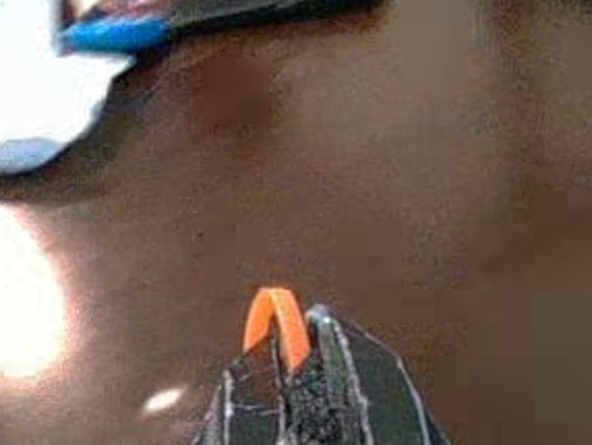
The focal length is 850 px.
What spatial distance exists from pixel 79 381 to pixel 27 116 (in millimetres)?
222

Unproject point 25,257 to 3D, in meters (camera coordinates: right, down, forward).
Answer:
(-0.148, 0.019, 0.450)

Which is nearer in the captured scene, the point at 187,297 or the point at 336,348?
the point at 336,348

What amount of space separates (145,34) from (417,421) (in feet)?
1.83

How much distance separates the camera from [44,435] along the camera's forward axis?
0.34m

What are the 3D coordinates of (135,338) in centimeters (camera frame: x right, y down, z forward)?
(-7.3, 5.2, 37.7)

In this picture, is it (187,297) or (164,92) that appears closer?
(187,297)

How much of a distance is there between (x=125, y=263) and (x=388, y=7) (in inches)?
10.30

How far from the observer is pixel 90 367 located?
1.205 ft

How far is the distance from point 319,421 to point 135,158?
435 millimetres

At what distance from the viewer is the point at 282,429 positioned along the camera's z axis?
83 mm

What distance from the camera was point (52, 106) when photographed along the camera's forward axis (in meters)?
0.52

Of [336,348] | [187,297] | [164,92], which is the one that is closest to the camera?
[336,348]

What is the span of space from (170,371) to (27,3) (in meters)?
0.34

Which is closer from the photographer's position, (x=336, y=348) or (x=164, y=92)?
(x=336, y=348)

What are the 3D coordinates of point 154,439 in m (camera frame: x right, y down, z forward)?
(-0.056, 0.085, 0.325)

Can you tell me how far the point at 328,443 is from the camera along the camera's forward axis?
0.08 meters

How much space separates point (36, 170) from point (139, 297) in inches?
6.57

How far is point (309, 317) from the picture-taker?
10.2 cm

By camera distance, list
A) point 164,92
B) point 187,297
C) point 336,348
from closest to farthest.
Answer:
point 336,348 → point 187,297 → point 164,92

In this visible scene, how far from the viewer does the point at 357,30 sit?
557mm

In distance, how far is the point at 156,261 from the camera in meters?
0.42

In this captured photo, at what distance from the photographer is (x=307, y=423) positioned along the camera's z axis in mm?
84
